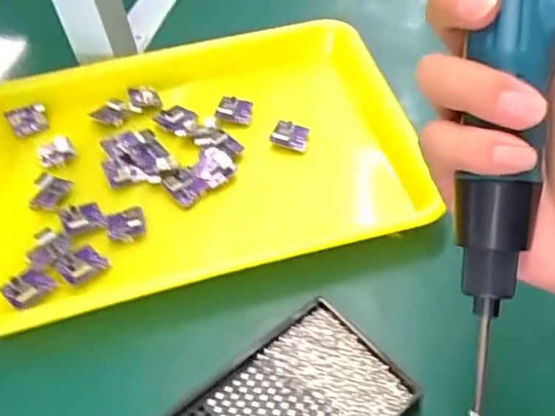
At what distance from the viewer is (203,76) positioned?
536mm

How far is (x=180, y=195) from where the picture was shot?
444mm

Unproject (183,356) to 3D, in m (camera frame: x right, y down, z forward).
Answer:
(-0.061, 0.097, 0.378)

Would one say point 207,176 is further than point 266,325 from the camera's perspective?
Yes

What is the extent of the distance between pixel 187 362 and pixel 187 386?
0.59 inches

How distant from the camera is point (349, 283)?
0.390 m

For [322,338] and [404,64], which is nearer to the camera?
[322,338]

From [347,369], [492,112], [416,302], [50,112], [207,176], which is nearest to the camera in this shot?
[492,112]

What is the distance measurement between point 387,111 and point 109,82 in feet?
0.772

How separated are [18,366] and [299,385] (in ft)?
0.557

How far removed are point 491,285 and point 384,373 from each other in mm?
134

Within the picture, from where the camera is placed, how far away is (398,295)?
15.00 inches

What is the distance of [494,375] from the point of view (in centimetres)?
33.1

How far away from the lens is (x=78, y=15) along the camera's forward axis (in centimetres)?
51.7

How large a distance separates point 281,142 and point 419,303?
0.175 meters

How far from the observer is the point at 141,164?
1.528 ft

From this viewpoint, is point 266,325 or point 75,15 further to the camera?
point 75,15

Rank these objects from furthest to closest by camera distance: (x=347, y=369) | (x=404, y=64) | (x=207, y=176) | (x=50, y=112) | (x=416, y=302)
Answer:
(x=404, y=64), (x=50, y=112), (x=207, y=176), (x=416, y=302), (x=347, y=369)

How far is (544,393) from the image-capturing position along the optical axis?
328 millimetres

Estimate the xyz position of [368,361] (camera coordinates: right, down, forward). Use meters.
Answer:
(0.054, 0.091, 0.336)

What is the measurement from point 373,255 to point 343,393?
0.101 meters

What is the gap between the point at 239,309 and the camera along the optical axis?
15.26 inches

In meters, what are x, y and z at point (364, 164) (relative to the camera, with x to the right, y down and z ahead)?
(0.068, -0.033, 0.454)
